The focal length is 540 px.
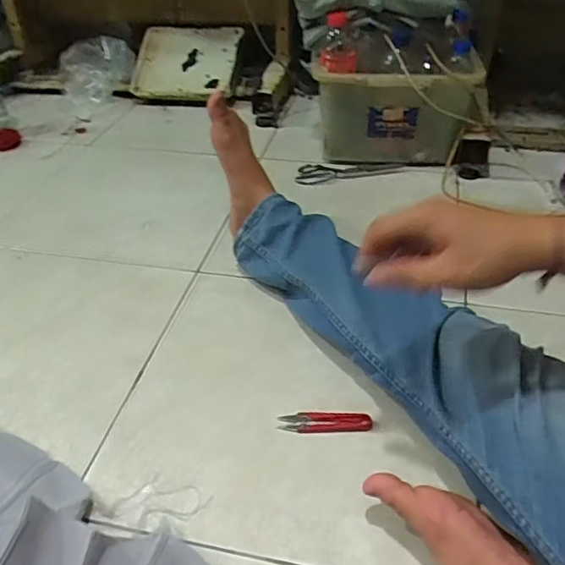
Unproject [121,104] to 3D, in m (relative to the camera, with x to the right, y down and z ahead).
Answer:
(-0.425, -0.470, 1.424)

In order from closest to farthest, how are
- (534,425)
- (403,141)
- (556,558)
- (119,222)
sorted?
(556,558) → (534,425) → (119,222) → (403,141)

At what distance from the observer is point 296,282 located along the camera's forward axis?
0.722 meters

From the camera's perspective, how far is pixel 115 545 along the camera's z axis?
0.509m

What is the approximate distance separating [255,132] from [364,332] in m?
0.759

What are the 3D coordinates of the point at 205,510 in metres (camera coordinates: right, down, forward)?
(-0.076, 0.225, 0.532)

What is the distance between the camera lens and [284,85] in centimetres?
131.7

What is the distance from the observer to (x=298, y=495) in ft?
1.809

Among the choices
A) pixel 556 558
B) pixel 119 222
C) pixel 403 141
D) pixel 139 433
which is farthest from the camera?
pixel 403 141

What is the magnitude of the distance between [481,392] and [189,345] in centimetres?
37.9

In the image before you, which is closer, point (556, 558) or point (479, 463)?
point (556, 558)

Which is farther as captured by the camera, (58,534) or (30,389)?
(30,389)

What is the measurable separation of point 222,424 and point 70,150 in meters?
0.836

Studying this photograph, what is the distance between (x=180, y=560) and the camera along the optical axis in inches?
19.28

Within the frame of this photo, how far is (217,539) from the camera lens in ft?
1.677

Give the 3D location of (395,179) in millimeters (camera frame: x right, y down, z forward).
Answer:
(224, -204, 1071)

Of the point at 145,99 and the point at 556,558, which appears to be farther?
the point at 145,99

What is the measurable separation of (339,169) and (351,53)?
214 millimetres

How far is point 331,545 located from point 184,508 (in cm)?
14.7

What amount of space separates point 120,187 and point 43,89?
724mm

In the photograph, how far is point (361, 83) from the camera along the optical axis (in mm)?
957

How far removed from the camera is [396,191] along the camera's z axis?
105.2 cm

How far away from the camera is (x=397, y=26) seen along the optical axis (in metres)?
0.972
